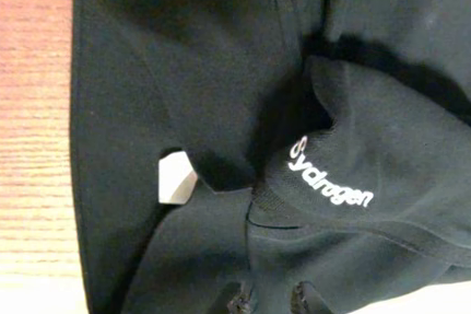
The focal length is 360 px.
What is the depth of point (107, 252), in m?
0.175
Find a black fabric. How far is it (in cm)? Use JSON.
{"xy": [232, 66], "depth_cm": 15.1}
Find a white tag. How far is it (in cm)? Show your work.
Position in the image: (176, 173)
Edges: (178, 152), (178, 204)
Span in the image = 204 − 152 = 52 px
Physical span ≈ 2.7 cm
Distance = focal length × physical span / span in the image = 360 × 2.7 / 52 = 18.7 cm
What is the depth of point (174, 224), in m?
0.176
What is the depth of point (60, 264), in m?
0.187
